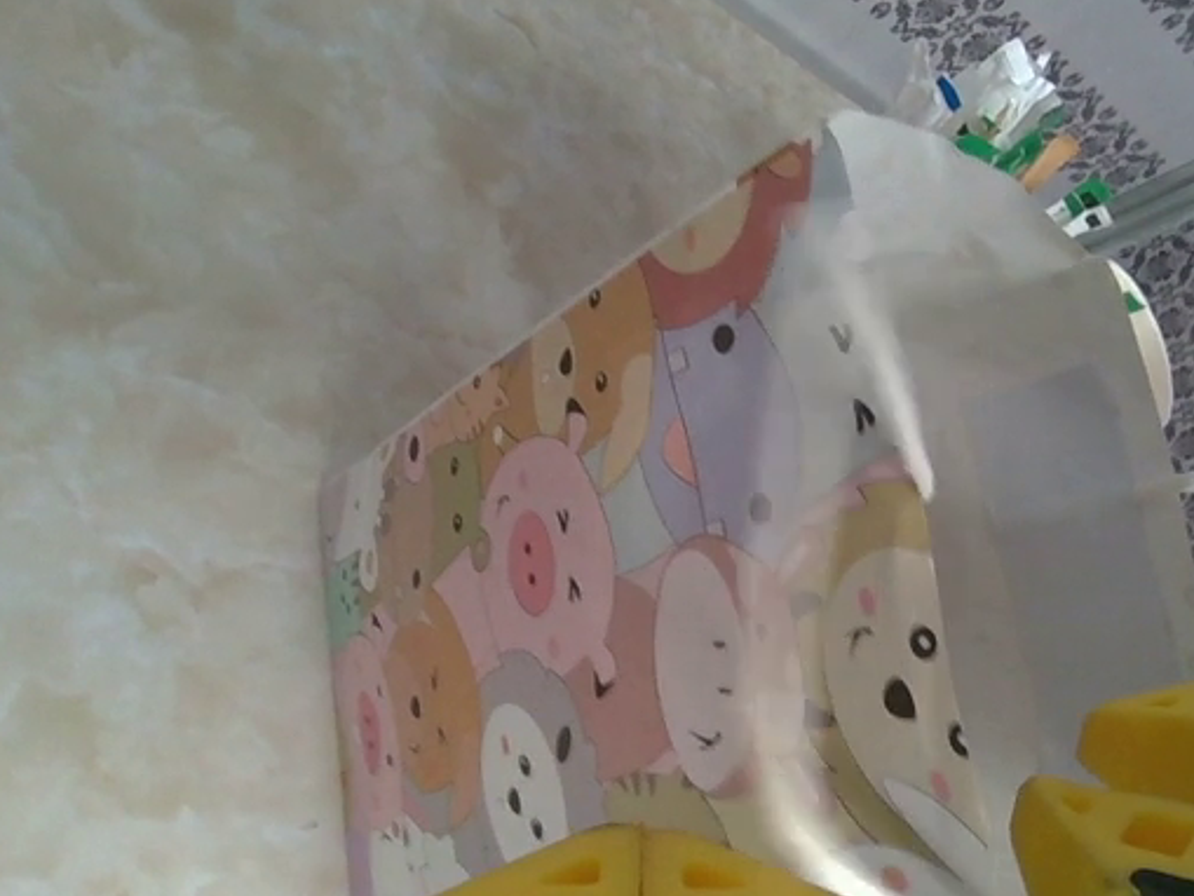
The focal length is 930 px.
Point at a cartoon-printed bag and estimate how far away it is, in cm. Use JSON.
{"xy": [782, 554], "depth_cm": 16.9}
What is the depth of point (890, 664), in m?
0.161
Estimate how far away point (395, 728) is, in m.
0.305
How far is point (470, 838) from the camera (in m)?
0.265
